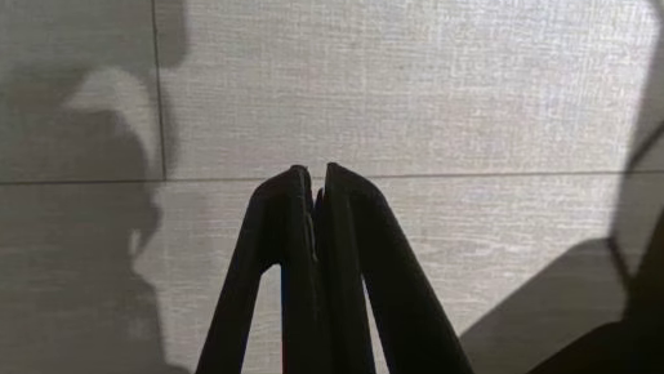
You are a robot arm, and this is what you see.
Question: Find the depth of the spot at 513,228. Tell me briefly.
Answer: 0.469 m or so.

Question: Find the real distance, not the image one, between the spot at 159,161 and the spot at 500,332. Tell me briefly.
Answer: That's roughly 0.218 m.

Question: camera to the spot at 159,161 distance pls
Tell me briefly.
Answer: 0.439 m from the camera.

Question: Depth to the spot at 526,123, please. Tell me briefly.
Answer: About 0.448 m from the camera.

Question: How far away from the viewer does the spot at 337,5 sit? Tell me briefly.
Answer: Close to 0.418 m.

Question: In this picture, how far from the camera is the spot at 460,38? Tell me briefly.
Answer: Approximately 0.429 m.

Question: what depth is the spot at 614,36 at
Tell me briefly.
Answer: 0.435 m.

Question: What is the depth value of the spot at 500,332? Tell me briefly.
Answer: It's about 0.493 m away.

